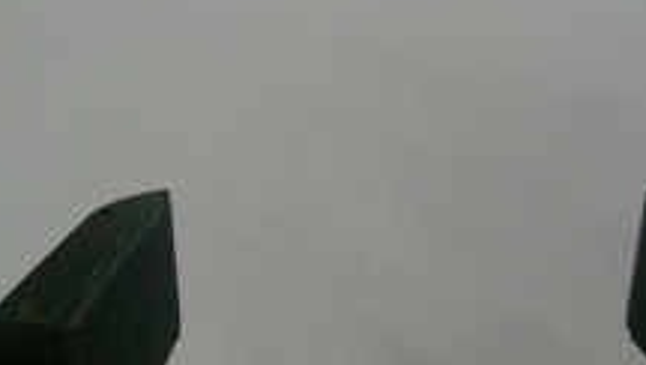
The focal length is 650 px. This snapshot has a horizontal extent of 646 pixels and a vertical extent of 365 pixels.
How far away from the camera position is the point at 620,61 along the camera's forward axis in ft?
0.658

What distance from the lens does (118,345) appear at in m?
0.078

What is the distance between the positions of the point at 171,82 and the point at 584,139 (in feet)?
0.442

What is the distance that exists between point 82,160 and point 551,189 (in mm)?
145

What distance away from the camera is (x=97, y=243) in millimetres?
83

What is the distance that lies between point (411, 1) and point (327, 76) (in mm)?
43

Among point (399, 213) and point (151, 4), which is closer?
point (399, 213)

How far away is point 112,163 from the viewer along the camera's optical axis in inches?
8.22

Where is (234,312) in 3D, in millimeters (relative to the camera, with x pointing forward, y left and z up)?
(173, 23, -35)

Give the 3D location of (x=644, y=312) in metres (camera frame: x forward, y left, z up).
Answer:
(0.095, -0.048, -0.020)

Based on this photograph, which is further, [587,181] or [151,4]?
[151,4]

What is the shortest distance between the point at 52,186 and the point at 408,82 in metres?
0.117

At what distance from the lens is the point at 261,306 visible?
0.567ft

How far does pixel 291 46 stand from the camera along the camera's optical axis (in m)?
0.225

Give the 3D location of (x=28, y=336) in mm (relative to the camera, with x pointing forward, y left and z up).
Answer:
(66, 30, -16)

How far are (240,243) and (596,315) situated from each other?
0.096 metres

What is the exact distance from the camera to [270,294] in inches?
6.86

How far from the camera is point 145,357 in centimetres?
8.7

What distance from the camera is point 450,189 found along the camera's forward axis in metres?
0.184

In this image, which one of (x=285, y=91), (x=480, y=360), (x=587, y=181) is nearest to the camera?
(x=480, y=360)

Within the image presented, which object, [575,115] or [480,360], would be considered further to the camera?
[575,115]

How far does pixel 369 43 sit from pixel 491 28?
0.135 ft

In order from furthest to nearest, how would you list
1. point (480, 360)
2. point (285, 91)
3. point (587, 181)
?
point (285, 91) → point (587, 181) → point (480, 360)
